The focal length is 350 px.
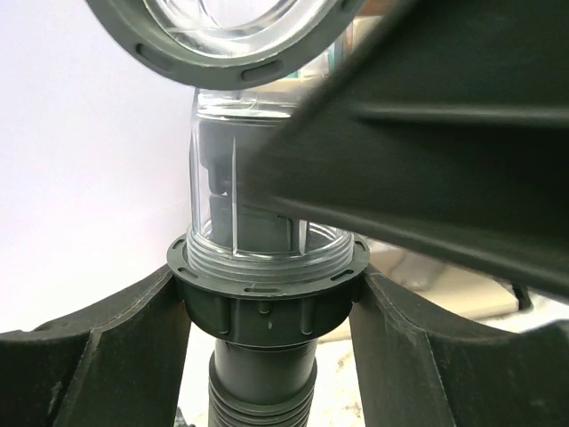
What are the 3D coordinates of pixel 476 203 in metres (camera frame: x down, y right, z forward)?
(-0.003, 0.034, 0.061)

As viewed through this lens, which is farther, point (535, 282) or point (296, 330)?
point (296, 330)

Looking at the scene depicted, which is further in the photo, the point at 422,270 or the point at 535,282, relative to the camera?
the point at 422,270

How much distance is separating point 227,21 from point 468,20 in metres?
0.057

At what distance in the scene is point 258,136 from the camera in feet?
0.283

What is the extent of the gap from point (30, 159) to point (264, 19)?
0.583 metres

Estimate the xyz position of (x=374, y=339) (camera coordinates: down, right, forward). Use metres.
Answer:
(0.034, 0.025, 0.098)

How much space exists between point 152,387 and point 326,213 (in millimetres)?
69

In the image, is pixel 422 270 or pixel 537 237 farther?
pixel 422 270

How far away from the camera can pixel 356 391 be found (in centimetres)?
53.5

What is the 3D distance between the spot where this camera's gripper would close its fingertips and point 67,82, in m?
0.542

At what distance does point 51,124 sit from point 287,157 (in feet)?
1.926

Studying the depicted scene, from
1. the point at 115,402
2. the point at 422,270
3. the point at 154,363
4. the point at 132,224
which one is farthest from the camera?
the point at 422,270

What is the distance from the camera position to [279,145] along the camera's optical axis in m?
0.077

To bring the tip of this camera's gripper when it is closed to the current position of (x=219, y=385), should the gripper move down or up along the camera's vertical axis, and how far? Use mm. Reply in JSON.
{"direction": "down", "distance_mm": 45}

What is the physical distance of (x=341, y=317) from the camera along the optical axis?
0.364ft

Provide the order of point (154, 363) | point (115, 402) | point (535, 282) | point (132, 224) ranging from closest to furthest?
point (535, 282)
point (115, 402)
point (154, 363)
point (132, 224)

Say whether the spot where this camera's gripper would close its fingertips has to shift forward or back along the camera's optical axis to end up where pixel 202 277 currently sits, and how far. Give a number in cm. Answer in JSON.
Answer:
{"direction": "back", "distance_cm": 4.9}

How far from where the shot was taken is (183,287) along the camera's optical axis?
0.363 feet

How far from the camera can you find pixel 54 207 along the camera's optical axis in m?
0.557

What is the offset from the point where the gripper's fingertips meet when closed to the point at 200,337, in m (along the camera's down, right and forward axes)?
(0.212, -0.160, 0.518)

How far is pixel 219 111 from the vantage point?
0.089m

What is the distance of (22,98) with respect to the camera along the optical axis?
496 millimetres

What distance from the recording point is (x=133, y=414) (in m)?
0.084

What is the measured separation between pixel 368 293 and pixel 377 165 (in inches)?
2.00

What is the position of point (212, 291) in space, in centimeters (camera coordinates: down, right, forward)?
(2.0, -2.0, 9.4)
